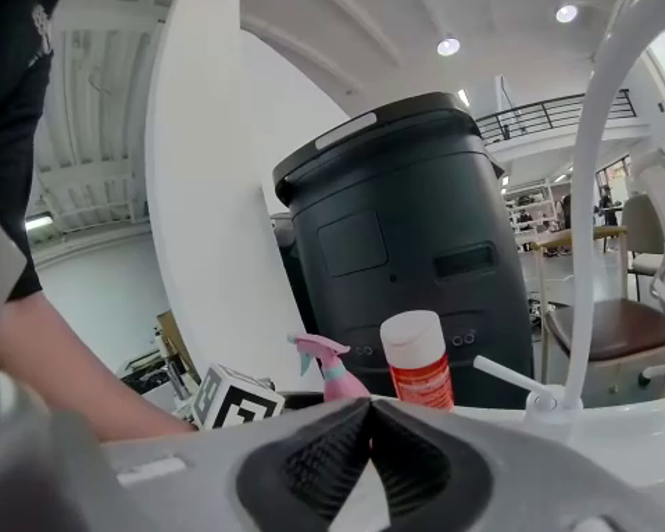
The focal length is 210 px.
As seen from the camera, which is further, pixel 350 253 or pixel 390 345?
pixel 350 253

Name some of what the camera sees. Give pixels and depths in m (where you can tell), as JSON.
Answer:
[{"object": "bin", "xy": [390, 238], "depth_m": 0.422}, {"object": "red bottle", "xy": [417, 361], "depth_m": 0.162}, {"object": "spray bottle", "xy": [331, 368], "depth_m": 0.274}, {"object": "tap", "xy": [585, 196]}]

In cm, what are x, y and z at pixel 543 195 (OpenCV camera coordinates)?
(477.8, -188.5, 341.8)

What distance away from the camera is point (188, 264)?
36.9 cm

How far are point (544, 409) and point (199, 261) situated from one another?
0.548 metres

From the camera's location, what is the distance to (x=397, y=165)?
15.89 inches

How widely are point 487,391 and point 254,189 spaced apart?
72.4 centimetres

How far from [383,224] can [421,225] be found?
3.04 inches

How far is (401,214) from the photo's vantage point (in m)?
0.407

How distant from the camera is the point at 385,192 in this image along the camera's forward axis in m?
0.421

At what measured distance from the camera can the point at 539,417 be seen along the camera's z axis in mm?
105

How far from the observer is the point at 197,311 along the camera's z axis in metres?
0.362

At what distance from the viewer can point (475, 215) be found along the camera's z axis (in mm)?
344

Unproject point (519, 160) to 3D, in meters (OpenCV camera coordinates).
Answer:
(3.991, -2.538, 3.404)

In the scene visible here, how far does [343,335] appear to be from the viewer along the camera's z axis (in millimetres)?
512

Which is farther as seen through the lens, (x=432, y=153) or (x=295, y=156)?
(x=295, y=156)

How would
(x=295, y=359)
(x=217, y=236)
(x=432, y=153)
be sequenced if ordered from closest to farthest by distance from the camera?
(x=432, y=153) < (x=217, y=236) < (x=295, y=359)

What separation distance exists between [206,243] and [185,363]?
1.205 m
